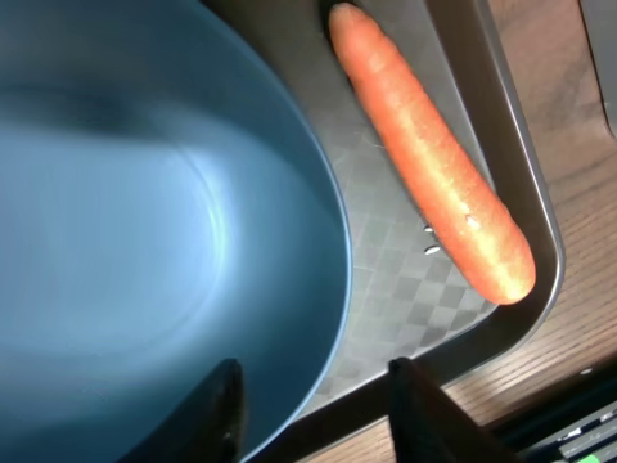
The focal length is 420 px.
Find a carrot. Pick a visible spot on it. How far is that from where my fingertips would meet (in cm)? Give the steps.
Where the fingertips would meet: pixel (311, 380), depth ≈ 9.5 cm
Carrot: pixel (464, 212), depth ≈ 15.7 cm
Forward = object depth - fingertip depth = 15.7 - 9.5 = 6.2 cm
Right of the fingertips ≈ 5.7 cm
Down from the fingertips ≈ -4.1 cm
Total distance = sqrt(forward^2 + right^2 + down^2) = sqrt(6.2^2 + 5.7^2 + (-4.1)^2) = 9.4 cm
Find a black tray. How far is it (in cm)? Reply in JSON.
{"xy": [422, 317], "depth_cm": 20.6}
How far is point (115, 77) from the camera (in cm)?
13.3
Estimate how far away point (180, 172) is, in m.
0.15
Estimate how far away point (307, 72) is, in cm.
15.4
